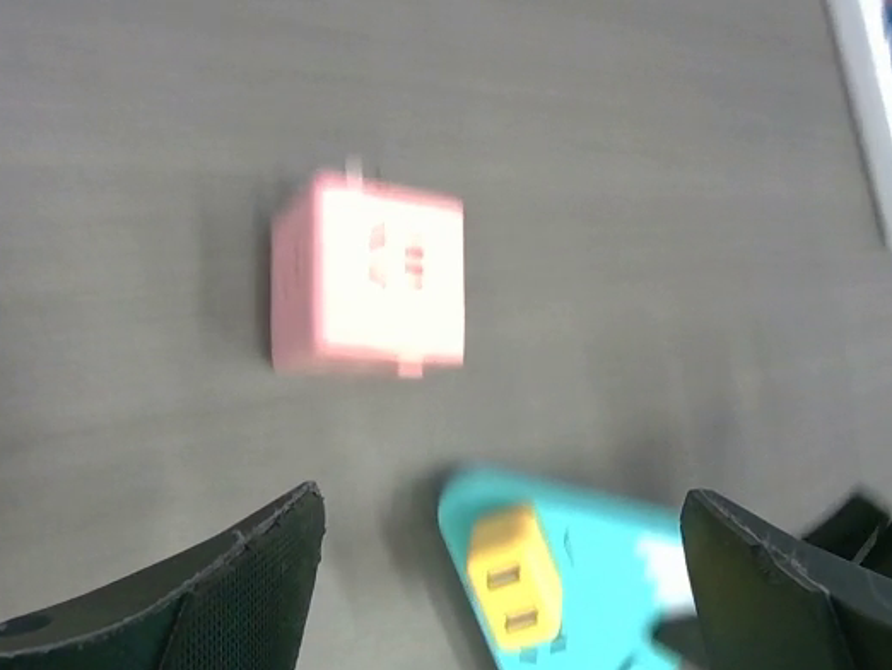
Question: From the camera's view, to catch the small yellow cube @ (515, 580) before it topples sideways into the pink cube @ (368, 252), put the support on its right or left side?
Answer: left

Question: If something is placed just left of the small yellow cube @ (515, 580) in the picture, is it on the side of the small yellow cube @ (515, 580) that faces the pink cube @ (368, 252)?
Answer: yes

